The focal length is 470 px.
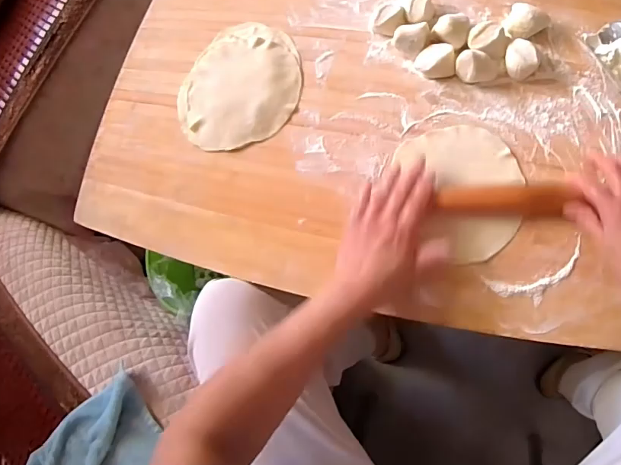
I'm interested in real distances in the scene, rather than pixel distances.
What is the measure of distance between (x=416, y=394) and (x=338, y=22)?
752 millimetres

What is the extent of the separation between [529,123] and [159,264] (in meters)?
0.720

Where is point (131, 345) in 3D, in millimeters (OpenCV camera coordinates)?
(-306, 189, 730)

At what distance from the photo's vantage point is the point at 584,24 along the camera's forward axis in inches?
19.69

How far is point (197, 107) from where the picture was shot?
0.625m

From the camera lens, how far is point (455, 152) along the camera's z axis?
0.523m

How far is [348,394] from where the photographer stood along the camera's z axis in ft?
3.296

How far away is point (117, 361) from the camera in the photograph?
0.705 m

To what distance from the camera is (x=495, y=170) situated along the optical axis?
1.654 ft

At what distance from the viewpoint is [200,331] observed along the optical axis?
539mm

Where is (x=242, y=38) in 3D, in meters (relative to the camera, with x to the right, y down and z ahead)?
(-0.109, -0.270, 0.630)

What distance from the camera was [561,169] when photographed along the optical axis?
19.11 inches

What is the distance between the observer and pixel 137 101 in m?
0.684

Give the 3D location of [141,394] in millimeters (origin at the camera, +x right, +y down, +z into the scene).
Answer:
(-278, 252, 676)

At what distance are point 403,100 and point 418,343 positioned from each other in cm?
56.7
